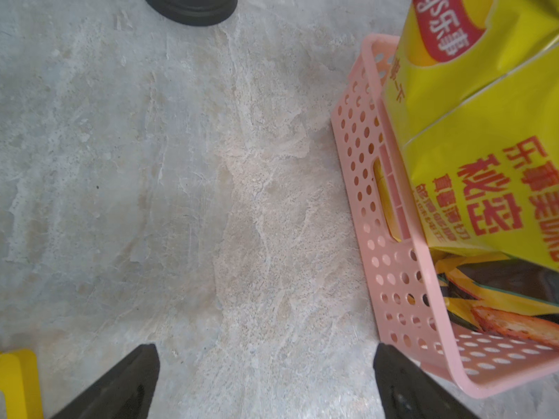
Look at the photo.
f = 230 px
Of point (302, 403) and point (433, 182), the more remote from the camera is point (302, 403).
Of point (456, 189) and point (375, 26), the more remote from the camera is point (375, 26).
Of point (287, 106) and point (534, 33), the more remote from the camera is point (287, 106).
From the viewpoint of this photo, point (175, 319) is 0.181 metres away.
